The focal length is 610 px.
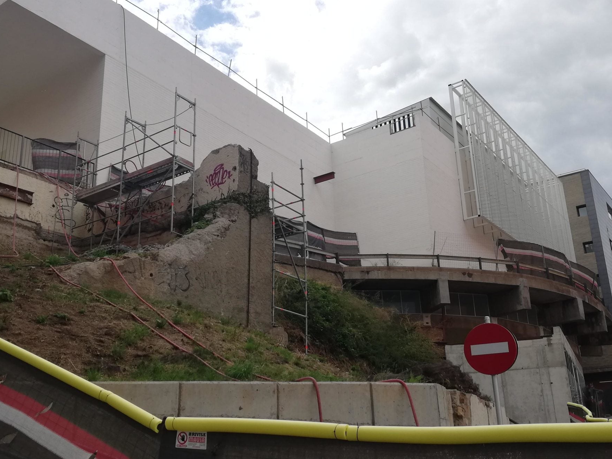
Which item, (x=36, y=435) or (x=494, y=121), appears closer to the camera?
(x=36, y=435)

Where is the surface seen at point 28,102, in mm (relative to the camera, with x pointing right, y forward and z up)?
(-11125, 23662, 5102)

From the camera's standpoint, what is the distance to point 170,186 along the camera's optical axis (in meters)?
17.6

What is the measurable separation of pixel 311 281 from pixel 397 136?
639 inches

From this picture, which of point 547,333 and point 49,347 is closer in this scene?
point 49,347

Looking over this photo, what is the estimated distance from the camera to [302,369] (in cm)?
970

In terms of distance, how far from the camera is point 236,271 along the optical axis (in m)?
13.4

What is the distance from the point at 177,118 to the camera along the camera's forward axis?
2315 cm

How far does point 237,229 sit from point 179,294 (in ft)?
7.63

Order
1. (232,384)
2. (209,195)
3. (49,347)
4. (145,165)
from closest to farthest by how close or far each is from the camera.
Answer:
(232,384)
(49,347)
(209,195)
(145,165)

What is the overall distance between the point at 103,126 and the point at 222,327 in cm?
1219

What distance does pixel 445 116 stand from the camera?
124ft

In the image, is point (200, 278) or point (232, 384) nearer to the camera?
point (232, 384)

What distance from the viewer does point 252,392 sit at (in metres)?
6.46

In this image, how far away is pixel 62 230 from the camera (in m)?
16.7

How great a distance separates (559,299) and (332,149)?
14560 millimetres

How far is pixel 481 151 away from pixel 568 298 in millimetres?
9375

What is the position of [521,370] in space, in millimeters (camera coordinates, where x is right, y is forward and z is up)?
(4537, 13138, -2985)

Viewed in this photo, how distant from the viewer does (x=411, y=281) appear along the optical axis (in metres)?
24.8

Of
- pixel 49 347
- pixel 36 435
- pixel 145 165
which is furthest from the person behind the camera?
pixel 145 165

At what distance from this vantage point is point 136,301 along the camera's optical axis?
425 inches

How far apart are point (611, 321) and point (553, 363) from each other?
2617 centimetres

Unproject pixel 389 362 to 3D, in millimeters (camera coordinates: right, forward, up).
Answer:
(2233, 16401, -3582)
